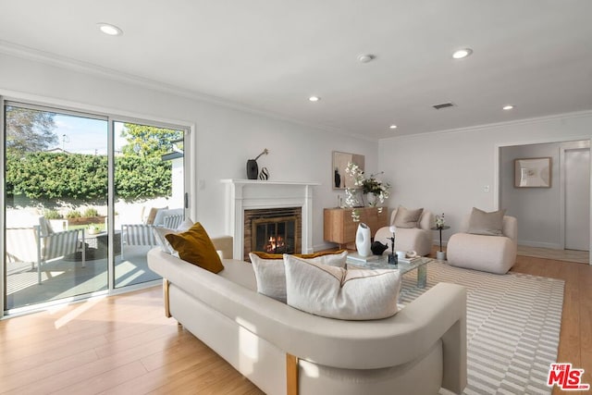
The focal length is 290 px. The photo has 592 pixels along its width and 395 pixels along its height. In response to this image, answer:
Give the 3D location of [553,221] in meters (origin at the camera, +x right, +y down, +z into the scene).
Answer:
(5.10, 0.48, 5.78)

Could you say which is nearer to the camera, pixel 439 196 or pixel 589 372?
pixel 589 372

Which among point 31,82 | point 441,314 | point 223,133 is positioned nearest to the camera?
point 441,314

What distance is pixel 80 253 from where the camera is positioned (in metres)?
3.15

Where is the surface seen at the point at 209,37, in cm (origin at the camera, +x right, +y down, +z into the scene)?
(-71, -132, 240)

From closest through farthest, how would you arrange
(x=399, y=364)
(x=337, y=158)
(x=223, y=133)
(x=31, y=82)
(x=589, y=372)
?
(x=399, y=364) < (x=589, y=372) < (x=31, y=82) < (x=223, y=133) < (x=337, y=158)

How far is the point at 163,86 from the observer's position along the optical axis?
3.49 m

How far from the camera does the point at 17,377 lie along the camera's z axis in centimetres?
183

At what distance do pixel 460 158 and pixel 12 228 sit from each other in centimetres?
687

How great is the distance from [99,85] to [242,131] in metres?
1.86

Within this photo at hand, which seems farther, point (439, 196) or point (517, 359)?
point (439, 196)

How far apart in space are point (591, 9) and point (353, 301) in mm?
2591

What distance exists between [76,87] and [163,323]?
98.0 inches

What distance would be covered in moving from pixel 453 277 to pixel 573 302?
117 cm

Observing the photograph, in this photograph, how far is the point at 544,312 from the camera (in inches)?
110

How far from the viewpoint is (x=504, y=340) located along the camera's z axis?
226 centimetres

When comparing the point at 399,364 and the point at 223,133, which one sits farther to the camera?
the point at 223,133

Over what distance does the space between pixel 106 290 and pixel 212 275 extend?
2166 mm

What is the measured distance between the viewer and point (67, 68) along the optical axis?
2.90 metres

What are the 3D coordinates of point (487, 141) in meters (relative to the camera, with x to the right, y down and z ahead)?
(3.66, -1.08, 5.59)

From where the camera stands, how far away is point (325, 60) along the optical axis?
2820 millimetres

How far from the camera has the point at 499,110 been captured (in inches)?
179

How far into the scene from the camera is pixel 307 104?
432cm
